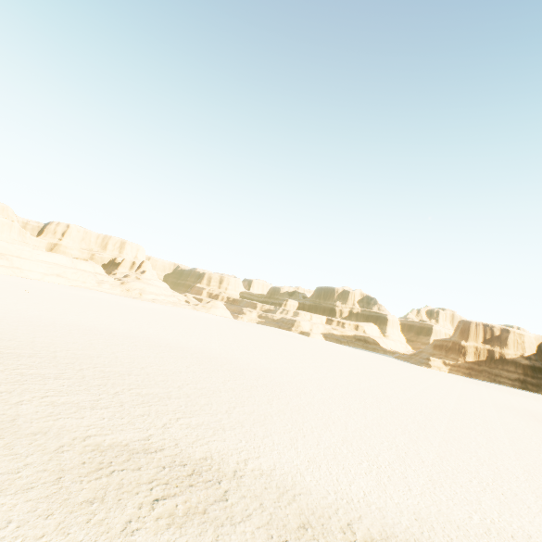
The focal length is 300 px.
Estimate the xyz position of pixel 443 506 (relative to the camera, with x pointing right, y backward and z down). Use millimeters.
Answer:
(5928, -10216, 8159)

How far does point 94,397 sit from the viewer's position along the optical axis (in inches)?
483

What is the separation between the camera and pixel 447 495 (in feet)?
36.5

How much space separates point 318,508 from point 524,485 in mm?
12218

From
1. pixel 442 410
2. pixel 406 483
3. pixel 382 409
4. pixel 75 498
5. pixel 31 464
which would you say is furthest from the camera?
pixel 442 410

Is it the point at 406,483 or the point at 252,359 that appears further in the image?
the point at 252,359

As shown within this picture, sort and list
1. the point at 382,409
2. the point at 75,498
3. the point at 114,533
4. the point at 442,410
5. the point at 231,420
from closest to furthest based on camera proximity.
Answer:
the point at 114,533 < the point at 75,498 < the point at 231,420 < the point at 382,409 < the point at 442,410

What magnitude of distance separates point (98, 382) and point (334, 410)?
1379cm

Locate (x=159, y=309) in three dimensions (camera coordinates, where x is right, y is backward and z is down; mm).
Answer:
(-27520, -71977, 9878)

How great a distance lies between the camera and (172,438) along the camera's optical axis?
10393 mm

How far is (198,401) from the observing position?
1477 cm

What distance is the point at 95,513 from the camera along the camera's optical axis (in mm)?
6283

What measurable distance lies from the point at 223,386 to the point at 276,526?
460 inches

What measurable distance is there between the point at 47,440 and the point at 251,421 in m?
8.11

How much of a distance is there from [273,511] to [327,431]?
779 centimetres

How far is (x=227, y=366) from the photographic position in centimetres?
2477

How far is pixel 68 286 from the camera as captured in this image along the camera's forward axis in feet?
238

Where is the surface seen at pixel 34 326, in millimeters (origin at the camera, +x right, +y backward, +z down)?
(-18889, -22920, 4524)

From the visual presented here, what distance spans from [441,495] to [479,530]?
1.73m

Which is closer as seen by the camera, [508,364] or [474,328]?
[508,364]

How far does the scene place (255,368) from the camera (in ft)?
87.7

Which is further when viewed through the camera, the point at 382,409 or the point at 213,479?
the point at 382,409

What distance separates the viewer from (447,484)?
12.1 metres
